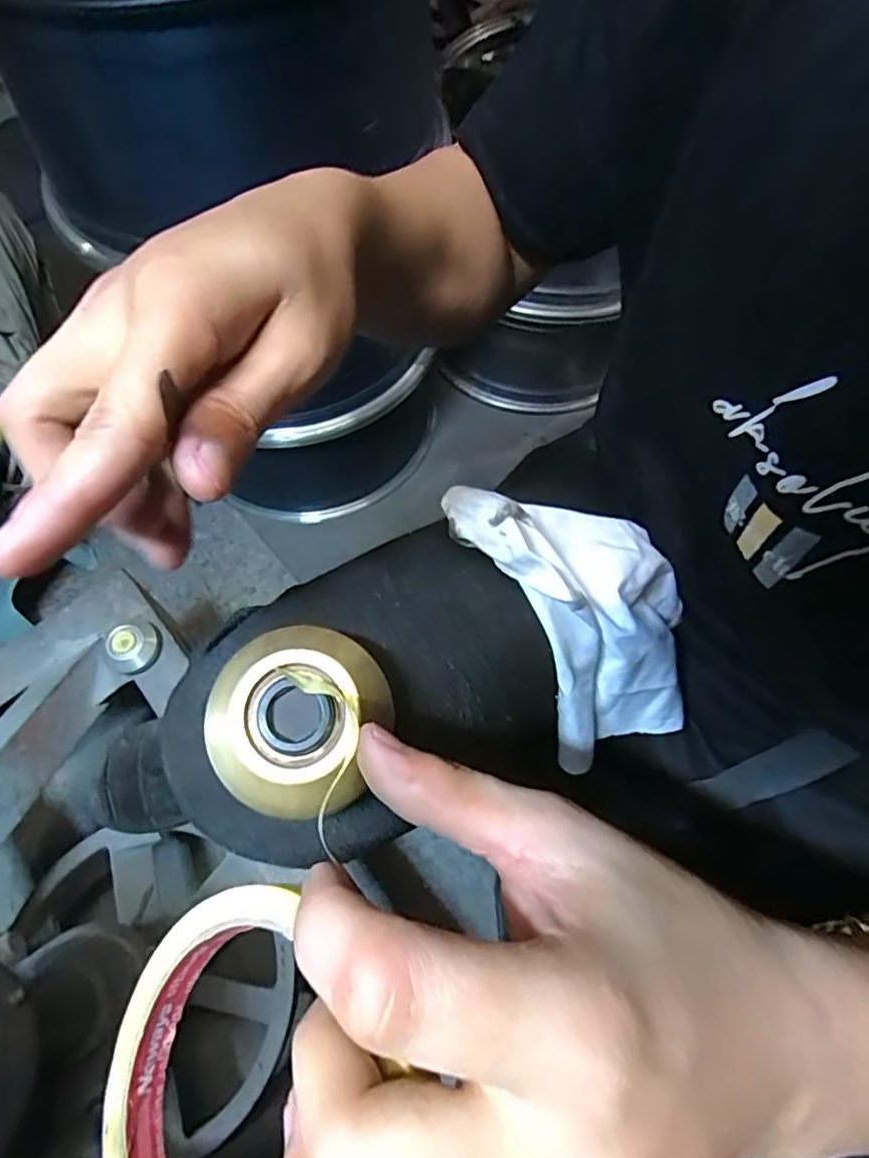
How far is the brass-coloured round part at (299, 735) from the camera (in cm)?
19.4
